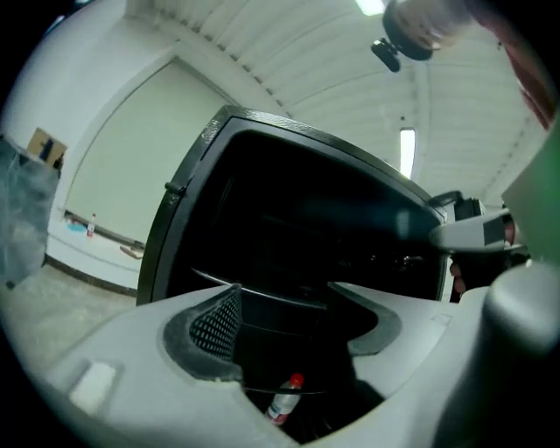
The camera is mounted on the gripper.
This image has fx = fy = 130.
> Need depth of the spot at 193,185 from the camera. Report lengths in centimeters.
9.8 centimeters.
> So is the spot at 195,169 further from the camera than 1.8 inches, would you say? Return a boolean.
True
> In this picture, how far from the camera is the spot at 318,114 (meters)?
1.599 meters.
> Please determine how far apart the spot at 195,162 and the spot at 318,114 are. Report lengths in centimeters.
223.3 centimeters.
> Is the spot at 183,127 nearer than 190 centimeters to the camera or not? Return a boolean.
True
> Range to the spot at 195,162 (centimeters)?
10.2 centimeters.
